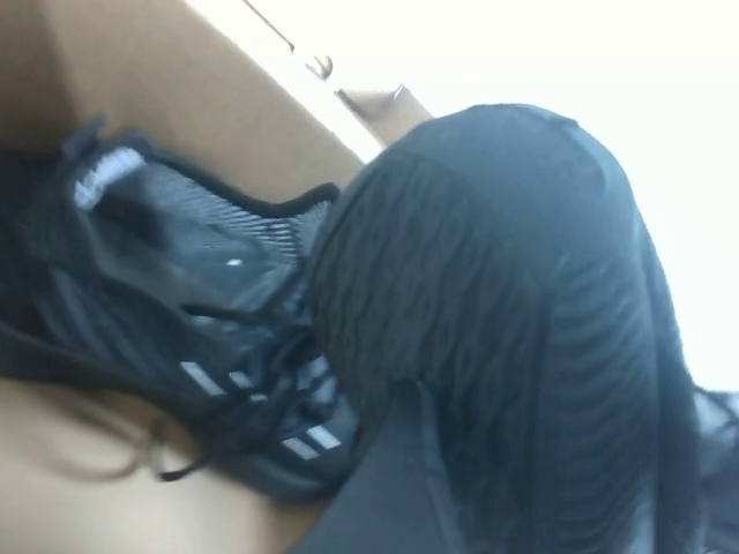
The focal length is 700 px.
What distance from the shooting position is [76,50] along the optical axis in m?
0.237

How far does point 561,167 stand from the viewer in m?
0.107

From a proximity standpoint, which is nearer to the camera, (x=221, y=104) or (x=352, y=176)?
(x=221, y=104)

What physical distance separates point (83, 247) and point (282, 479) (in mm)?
173

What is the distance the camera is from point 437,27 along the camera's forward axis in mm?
504

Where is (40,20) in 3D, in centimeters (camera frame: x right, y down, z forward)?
(-10.4, -8.8, 22.7)

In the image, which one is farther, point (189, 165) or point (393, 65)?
point (393, 65)

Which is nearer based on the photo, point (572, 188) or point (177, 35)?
point (572, 188)

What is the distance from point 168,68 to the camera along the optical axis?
24.5 cm

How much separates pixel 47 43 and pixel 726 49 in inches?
19.57

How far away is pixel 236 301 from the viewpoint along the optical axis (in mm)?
267

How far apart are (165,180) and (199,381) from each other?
77 mm

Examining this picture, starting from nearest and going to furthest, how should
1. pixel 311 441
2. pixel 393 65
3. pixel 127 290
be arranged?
pixel 127 290, pixel 311 441, pixel 393 65

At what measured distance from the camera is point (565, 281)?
0.330 ft

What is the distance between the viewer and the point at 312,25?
46.5 centimetres

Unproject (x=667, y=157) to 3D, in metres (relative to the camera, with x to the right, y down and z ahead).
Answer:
(0.280, -0.126, 0.654)

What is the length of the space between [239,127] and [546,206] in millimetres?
188

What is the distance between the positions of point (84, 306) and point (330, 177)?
4.53 inches

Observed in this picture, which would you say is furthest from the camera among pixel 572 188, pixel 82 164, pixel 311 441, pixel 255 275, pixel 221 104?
pixel 311 441

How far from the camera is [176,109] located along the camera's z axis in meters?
0.259

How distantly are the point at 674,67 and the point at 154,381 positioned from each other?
0.483 metres

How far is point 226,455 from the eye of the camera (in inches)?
12.34

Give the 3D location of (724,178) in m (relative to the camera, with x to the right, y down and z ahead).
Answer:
(0.348, -0.112, 0.687)
